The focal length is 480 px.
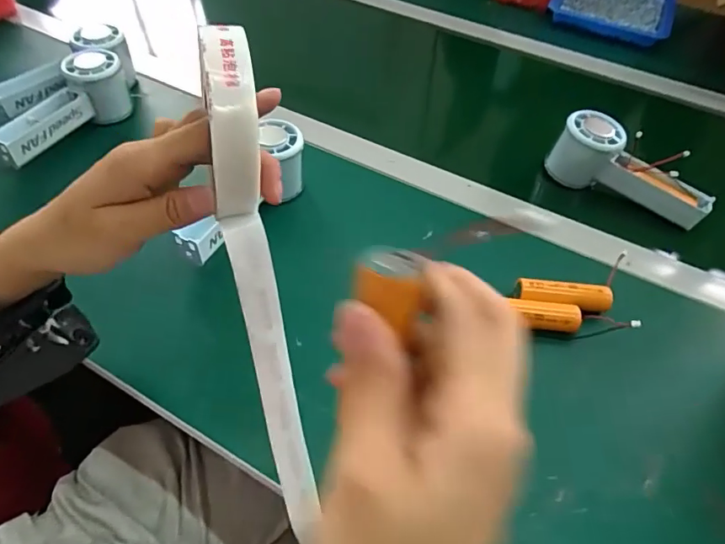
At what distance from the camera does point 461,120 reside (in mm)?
1205

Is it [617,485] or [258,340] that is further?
[617,485]

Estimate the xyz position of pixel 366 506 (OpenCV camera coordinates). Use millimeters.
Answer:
(1, 61, 127)

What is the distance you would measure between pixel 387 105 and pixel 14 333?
3.598ft

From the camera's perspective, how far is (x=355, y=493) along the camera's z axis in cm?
12.8

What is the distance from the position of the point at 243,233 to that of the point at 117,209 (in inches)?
2.31

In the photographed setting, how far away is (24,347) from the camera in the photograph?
0.796 ft

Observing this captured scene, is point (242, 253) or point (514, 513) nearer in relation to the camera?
point (242, 253)

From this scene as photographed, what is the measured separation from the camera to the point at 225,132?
205 mm

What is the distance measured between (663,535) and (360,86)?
108.1cm

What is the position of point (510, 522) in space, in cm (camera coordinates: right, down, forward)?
(9.0, 15.2, 30.0)

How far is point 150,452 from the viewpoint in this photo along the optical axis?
0.458 metres

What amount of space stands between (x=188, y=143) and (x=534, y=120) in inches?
42.54

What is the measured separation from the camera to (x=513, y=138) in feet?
3.947

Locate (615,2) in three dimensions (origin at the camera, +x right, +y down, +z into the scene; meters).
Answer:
(0.411, -0.440, 0.778)

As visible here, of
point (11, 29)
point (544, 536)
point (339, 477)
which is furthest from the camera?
point (11, 29)

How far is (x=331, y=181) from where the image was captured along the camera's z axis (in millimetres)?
504

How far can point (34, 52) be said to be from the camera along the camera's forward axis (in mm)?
608

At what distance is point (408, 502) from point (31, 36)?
0.754 meters

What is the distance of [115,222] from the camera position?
0.723ft

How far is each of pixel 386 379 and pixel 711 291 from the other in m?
0.442

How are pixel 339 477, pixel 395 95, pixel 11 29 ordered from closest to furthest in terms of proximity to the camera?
1. pixel 339 477
2. pixel 11 29
3. pixel 395 95

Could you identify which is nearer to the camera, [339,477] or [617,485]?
[339,477]
